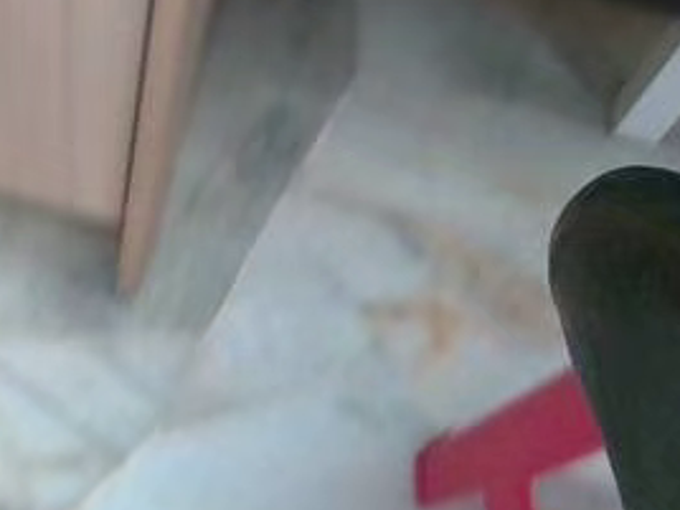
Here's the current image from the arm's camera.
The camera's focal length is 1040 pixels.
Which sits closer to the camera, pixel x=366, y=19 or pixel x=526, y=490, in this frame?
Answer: pixel x=526, y=490
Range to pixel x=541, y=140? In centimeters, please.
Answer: 87.0
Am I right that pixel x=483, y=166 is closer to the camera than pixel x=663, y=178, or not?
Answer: No
